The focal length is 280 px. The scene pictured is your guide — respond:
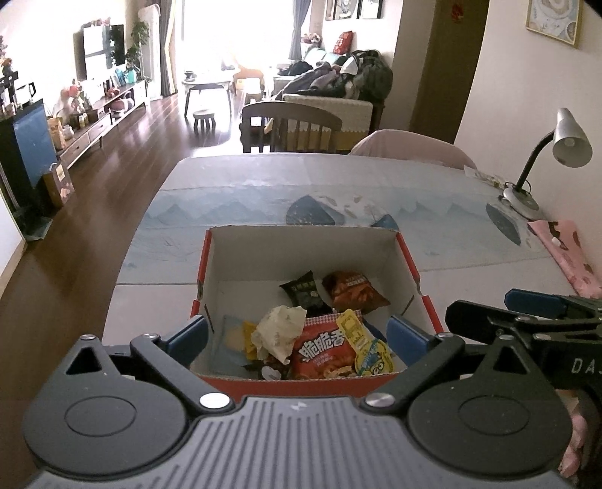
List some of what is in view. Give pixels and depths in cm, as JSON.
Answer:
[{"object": "rectangular cardboard box", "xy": [301, 248], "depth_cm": 40.8}]

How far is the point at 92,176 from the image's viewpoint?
6.798 ft

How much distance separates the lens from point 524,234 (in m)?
0.641

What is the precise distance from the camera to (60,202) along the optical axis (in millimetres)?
1664

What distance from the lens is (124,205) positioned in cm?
179.0

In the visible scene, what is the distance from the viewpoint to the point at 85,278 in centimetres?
130.5

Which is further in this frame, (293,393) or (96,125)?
(96,125)

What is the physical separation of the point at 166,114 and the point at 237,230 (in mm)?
3905

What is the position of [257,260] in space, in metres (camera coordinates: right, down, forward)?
(-0.059, 0.013, 0.417)

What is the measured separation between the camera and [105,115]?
2372 mm

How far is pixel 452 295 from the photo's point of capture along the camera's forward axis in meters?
0.464

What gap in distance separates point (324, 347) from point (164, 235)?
37.5cm

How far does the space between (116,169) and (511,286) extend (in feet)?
9.442

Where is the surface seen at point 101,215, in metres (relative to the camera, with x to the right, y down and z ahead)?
(-1.438, -0.261, 1.693)

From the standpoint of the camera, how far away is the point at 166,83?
3.853 meters

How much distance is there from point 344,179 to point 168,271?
487 mm

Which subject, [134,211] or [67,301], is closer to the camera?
[67,301]

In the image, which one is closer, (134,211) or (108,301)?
(108,301)
